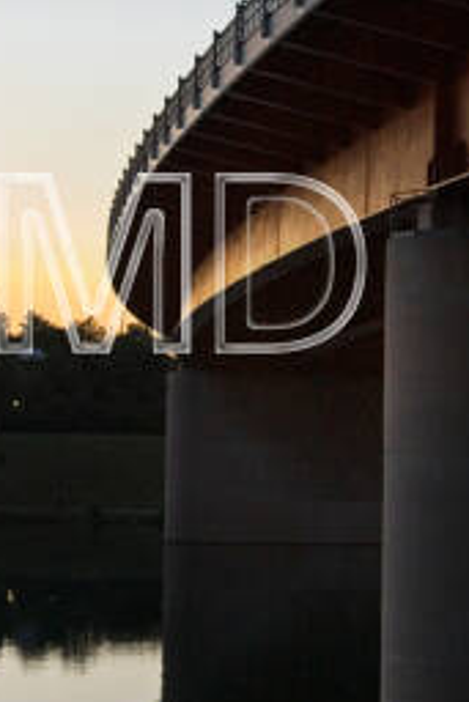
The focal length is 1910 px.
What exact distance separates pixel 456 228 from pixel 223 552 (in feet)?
157

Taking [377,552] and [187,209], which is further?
[377,552]

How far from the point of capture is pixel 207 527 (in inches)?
2813

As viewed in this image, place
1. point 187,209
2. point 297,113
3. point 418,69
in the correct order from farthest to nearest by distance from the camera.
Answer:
point 187,209
point 297,113
point 418,69

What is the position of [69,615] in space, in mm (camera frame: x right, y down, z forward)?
(-4410, 7077, 51310)

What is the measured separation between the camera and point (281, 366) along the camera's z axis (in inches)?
2684

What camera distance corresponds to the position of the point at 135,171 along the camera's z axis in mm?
42690

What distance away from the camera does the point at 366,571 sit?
64.7 metres

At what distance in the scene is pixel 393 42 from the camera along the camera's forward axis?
24.5 meters

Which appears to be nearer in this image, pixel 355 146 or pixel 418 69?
pixel 418 69

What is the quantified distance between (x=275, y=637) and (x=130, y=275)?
17991mm

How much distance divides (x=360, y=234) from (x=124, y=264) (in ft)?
96.9

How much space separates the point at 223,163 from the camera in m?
37.0

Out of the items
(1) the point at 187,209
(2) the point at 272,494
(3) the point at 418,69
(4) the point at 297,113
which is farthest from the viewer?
(2) the point at 272,494

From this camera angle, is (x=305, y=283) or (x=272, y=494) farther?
(x=272, y=494)

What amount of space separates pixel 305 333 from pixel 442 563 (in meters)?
36.1

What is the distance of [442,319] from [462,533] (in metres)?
2.52

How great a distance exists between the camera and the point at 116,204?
5252 centimetres

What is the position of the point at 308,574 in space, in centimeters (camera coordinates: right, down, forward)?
(238, 719, 6195)

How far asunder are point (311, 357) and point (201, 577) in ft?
28.2

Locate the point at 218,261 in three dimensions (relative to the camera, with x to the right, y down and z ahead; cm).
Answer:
(-42, -228, 4867)

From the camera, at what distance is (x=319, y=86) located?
88.8 feet

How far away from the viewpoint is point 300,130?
31.2 m
